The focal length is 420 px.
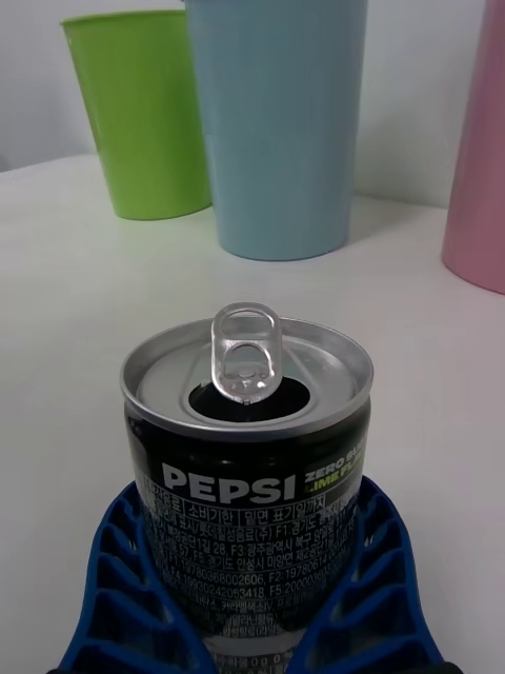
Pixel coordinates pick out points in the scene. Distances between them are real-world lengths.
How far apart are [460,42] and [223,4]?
27.2 centimetres

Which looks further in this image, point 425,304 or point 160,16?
point 160,16

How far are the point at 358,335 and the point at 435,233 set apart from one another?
22.4 cm

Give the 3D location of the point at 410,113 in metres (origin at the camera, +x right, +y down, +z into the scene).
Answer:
(0.194, -0.271, 0.488)

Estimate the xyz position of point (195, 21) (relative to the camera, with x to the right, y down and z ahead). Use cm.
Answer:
(-4.3, -25.9, 33.2)

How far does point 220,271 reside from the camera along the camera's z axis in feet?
1.344

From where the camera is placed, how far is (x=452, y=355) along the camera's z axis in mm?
278

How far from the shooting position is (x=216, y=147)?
1.268 feet

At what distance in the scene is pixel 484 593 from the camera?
15.8 cm

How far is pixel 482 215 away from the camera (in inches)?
12.84

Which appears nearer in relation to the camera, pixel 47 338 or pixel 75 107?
pixel 47 338

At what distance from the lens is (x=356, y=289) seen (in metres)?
0.362

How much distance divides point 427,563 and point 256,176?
0.327 m

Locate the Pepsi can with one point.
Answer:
(247, 453)

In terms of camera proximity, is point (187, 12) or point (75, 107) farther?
point (75, 107)

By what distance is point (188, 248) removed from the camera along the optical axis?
1.526 ft

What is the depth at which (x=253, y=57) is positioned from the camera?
0.321m

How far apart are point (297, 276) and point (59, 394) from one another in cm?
22.8
